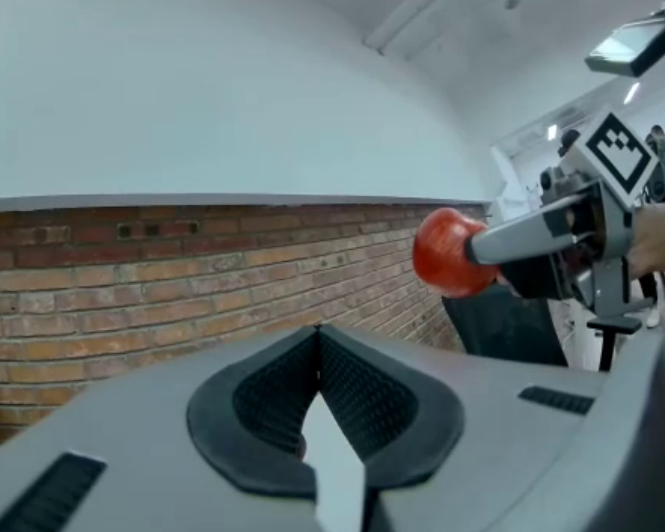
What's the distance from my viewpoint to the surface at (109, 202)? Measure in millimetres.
387 mm
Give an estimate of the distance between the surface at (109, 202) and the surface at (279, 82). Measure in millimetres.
733 mm
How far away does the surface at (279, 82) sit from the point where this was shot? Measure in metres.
0.689 m
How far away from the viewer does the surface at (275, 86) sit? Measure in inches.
26.5 in
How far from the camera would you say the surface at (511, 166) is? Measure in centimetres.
434.9 cm
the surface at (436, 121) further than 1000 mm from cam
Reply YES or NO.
YES
